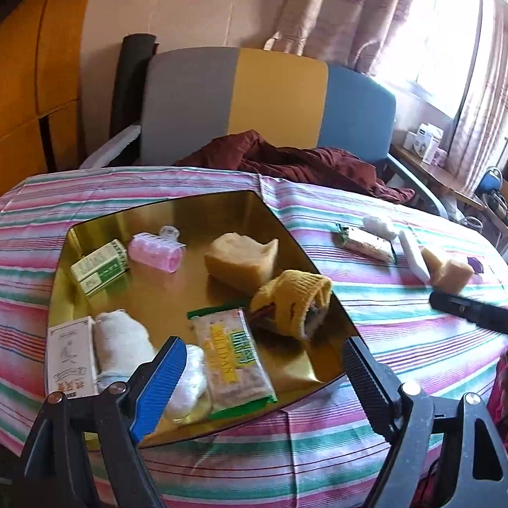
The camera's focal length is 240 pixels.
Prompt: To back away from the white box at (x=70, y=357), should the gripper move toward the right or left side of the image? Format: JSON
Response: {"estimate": "right"}

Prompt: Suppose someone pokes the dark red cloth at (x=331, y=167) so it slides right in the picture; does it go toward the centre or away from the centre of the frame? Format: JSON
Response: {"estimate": "away from the centre"}

